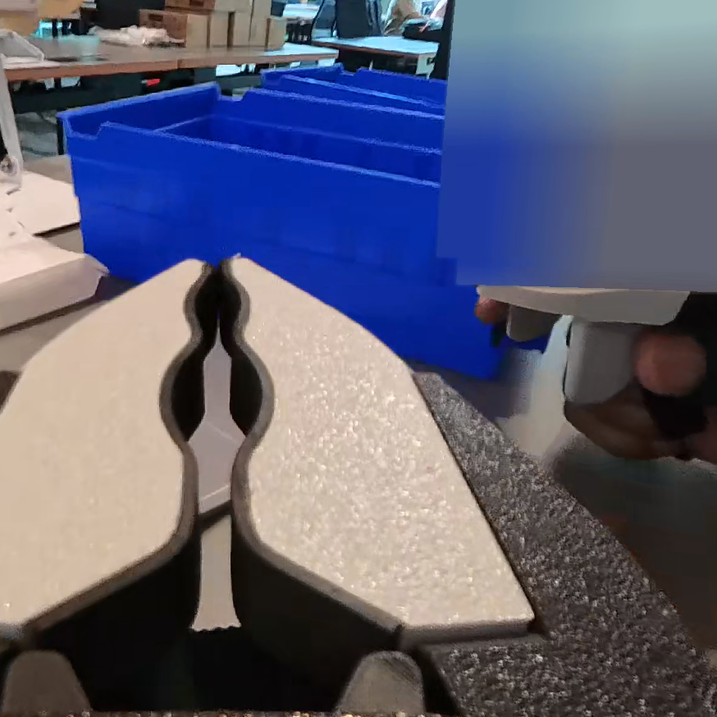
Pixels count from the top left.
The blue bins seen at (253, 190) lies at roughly 13.8 inches from the camera.
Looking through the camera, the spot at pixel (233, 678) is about 7.6 inches away.
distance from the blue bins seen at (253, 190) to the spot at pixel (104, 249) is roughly 4.7 inches
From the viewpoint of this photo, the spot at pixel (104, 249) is 15.8 inches away.
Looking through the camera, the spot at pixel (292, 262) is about 14.6 inches away.
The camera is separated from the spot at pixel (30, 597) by 2.4 inches.
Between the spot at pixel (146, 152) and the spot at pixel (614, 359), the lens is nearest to the spot at pixel (614, 359).
